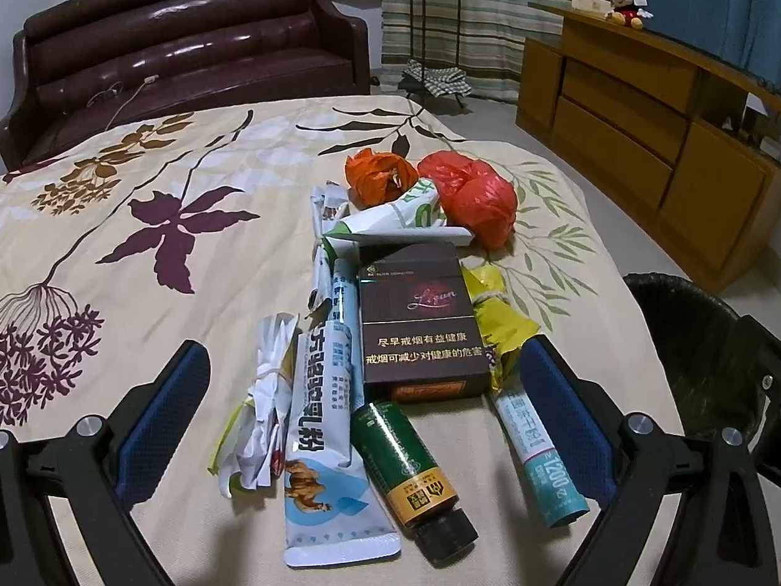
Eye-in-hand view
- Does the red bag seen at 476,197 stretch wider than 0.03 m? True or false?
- True
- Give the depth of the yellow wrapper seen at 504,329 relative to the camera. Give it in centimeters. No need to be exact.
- ~16 cm
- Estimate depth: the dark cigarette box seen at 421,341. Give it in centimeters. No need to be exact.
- ~17 cm
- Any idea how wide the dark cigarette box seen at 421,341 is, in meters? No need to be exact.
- ~0.05 m
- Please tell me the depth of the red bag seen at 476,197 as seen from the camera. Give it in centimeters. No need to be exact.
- ~23 cm
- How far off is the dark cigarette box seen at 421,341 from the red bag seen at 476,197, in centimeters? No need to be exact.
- ~11 cm
